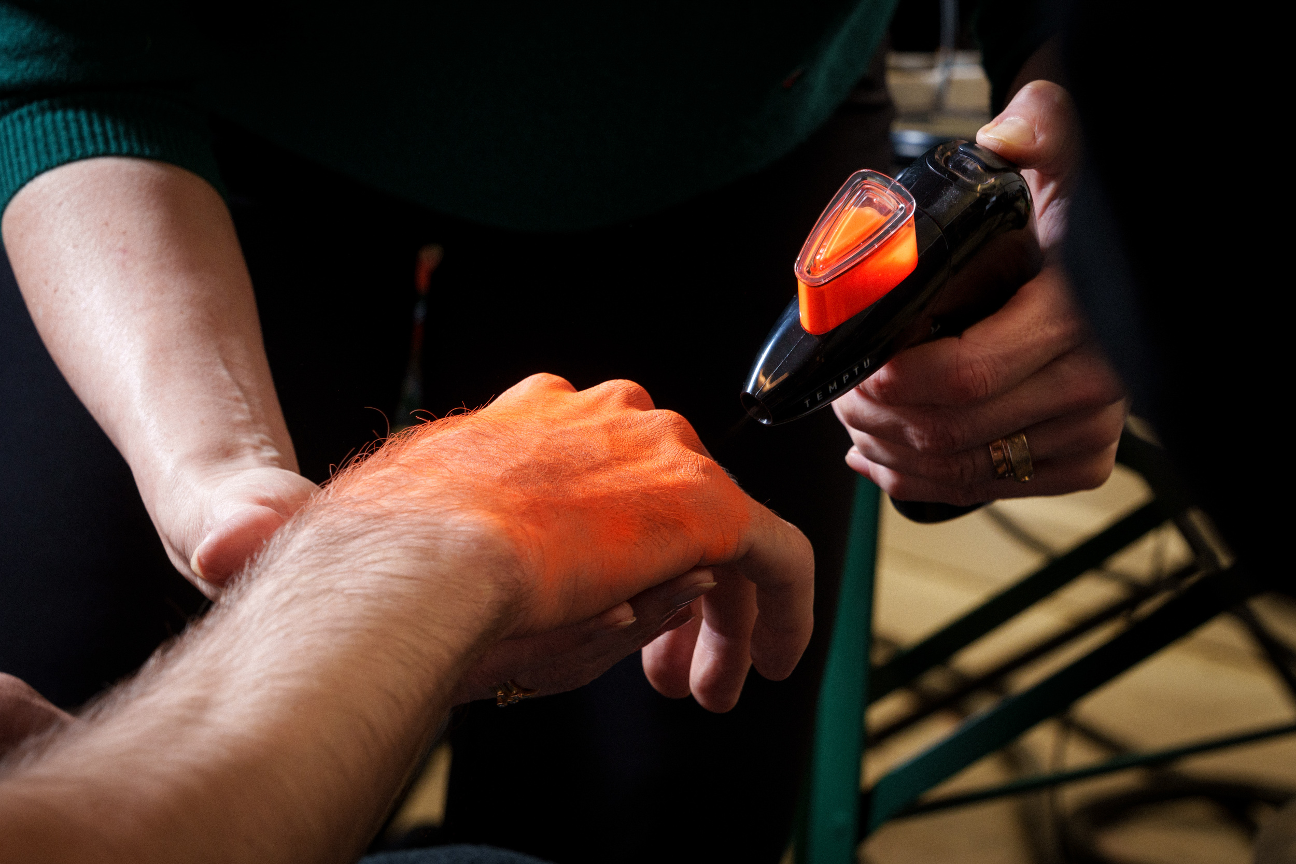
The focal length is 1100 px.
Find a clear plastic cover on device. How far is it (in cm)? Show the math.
Location: (854, 226)
Edges: (799, 280), (897, 183)
Apparent size = sqrt((897 - 799)^2 + (280 - 183)^2) = 138 px
Real size: about 5.0 cm
Distance = focal length * real size / apparent size = 1100 * 5.0 / 138 = 39.9 cm
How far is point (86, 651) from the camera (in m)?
0.516
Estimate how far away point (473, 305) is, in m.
0.568
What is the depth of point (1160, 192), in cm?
21.3
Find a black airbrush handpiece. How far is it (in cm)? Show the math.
Location: (884, 281)
Edges: (773, 424), (988, 152)
Apparent size = sqrt((988 - 773)^2 + (424 - 152)^2) = 347 px
Real size: about 13.0 cm
Distance = focal length * real size / apparent size = 1100 * 13.0 / 347 = 41.2 cm
